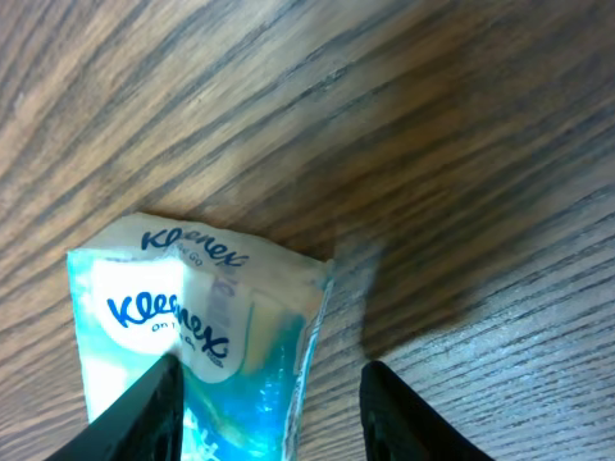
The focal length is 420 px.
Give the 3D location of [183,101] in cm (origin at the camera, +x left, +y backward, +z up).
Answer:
(2.6, -8.6, 2.7)

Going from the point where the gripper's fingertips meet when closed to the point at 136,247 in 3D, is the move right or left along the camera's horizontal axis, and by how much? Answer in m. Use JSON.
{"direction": "left", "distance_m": 0.032}

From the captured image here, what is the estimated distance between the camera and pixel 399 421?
0.068m

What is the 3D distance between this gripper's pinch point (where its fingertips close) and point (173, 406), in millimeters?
24

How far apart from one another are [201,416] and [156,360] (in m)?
0.016

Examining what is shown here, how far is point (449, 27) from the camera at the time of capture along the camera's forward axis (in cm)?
7.1

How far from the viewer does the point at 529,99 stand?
7.3 centimetres

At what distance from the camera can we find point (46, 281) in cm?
11.8

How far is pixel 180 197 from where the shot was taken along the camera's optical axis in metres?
0.096

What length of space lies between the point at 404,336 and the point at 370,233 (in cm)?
2.8

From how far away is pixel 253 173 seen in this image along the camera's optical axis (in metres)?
0.090

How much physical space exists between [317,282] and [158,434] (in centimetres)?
4.3

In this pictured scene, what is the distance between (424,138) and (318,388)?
0.071m

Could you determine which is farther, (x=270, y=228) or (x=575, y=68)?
(x=270, y=228)

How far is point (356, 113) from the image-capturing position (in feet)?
0.263

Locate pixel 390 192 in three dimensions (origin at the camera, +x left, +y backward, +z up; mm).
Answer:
(-17, -85, 8)

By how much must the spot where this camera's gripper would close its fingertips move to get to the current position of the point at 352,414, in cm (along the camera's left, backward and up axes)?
(-1.8, -1.9, -1.6)

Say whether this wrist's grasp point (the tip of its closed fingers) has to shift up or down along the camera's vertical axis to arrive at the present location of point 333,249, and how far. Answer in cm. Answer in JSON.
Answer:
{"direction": "up", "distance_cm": 3.0}

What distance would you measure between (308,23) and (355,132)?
0.022 m

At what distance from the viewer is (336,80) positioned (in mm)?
78

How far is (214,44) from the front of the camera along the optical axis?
80 mm

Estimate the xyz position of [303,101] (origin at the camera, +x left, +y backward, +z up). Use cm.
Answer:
(0.1, -8.1, 2.5)
